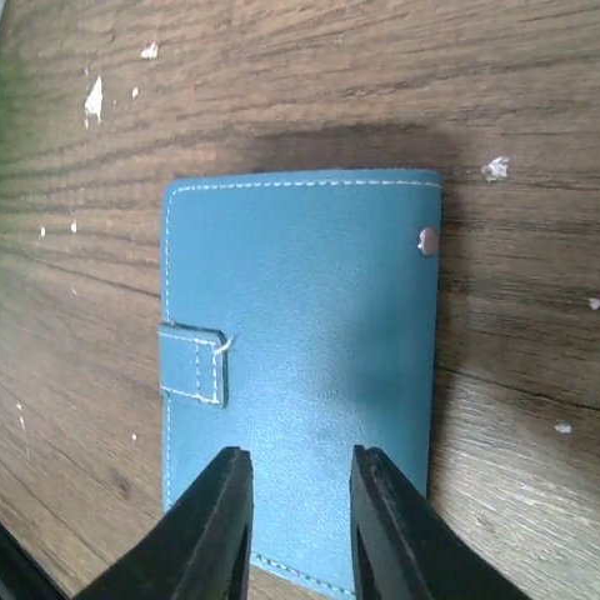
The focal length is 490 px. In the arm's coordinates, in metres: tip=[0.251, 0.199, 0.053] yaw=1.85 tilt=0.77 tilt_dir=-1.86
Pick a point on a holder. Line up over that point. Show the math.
Holder: pixel (303, 375)
Where the gripper would land: (359, 447)
Error right in the picture ≈ -0.014 m
Error up in the picture ≈ 0.016 m
Picture right, in the arm's axes = (cos(yaw), sin(yaw)) = (cos(1.85), sin(1.85)) = (-0.276, 0.961)
Picture up, in the arm's axes = (-sin(yaw), cos(yaw)) = (-0.961, -0.276)
Move = error right × picture right + error up × picture up = -0.014 × (-0.276, 0.961) + 0.016 × (-0.961, -0.276) = (-0.012, -0.018) m
Goal = tip + move = (0.251, 0.199) + (-0.012, -0.018) = (0.239, 0.181) m
Distance to move = √((-0.012)² + (-0.018)²) = 0.022 m
Lined up before the move (within 0.02 m)? 0.022 ≥ 0.02, so no
